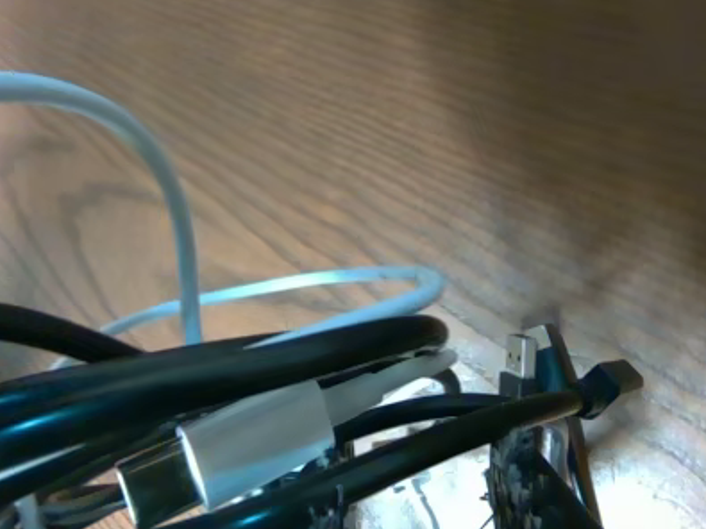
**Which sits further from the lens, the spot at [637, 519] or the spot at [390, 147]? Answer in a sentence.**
I'd go with the spot at [390, 147].

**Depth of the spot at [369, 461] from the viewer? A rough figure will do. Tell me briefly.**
3 inches or so.

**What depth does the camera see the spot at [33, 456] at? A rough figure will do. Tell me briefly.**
Roughly 3 inches from the viewpoint.

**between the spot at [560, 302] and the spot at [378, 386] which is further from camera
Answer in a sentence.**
The spot at [560, 302] is the more distant one.

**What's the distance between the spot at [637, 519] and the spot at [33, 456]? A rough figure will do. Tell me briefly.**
About 6 inches.

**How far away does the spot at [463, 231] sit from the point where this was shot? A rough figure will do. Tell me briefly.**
8 inches, roughly.

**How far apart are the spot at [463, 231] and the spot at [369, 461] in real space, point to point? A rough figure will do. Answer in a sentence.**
They're about 5 inches apart.

